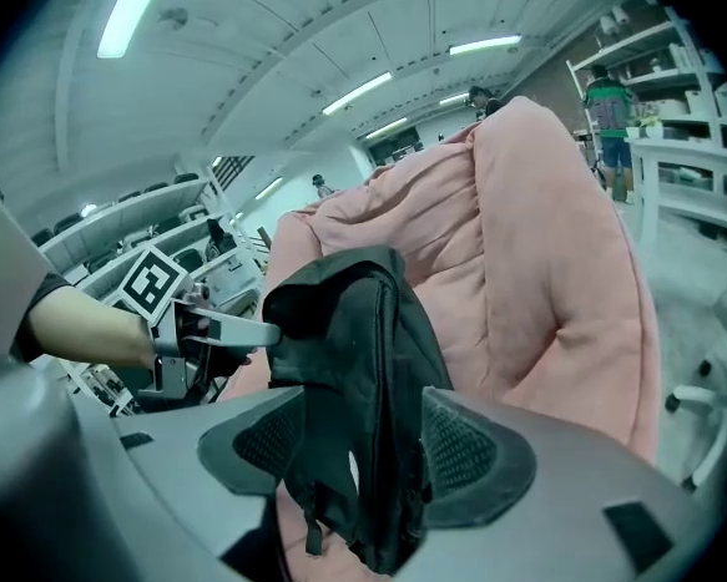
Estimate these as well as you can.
[request] the depth at the surface at (313, 166)?
[reply] 14.9 ft
[request] Quick one: the surface at (205, 303) or the surface at (311, 172), which is farther out from the camera?
[reply] The surface at (311, 172)
[request] distance from camera to the surface at (338, 166)?
[reply] 14.7 ft
[request] Say whether the surface at (346, 219) sits closer to the lens than the surface at (356, 160) does. True or false?
[reply] True
[request] How long would a straight line from the surface at (313, 166) to the surface at (346, 219) be?
[reply] 17.9 ft
[request] Is the surface at (454, 267) less than 1.7 ft out from the lens? True or false?
[reply] True
[request] I need the actual distance from the surface at (356, 160) to the surface at (205, 303), not the on-screen one.
[reply] 17.9 ft
